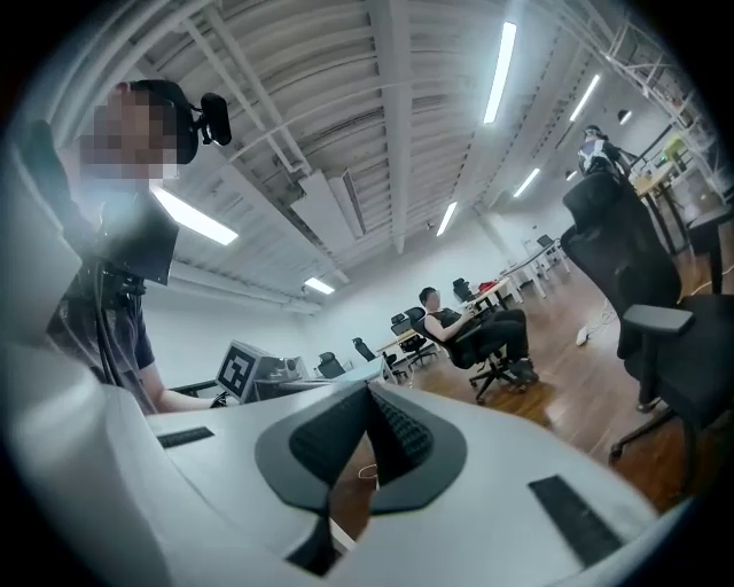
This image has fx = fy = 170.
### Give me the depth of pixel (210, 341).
I'd say 195.2 centimetres.

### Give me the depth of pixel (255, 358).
I'd say 18.8 centimetres.

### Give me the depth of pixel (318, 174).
I'd say 151.2 centimetres.

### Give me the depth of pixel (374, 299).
I'd say 463.2 centimetres.

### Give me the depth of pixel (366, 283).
I'd say 476.5 centimetres.

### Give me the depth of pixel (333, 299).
I'd say 485.6 centimetres.

